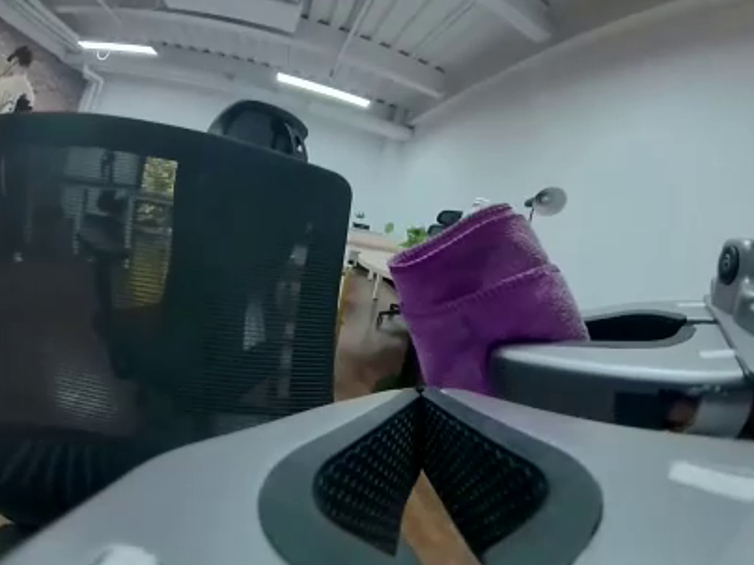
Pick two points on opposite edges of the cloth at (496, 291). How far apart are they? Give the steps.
Physical span ≈ 7.9 cm
Opposite edges: (411, 338), (550, 263)
Span in the image = sqrt((550 - 411)^2 + (338 - 263)^2) = 158 px
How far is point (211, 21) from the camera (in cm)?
205.4
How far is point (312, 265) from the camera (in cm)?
27.8
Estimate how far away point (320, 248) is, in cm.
28.6
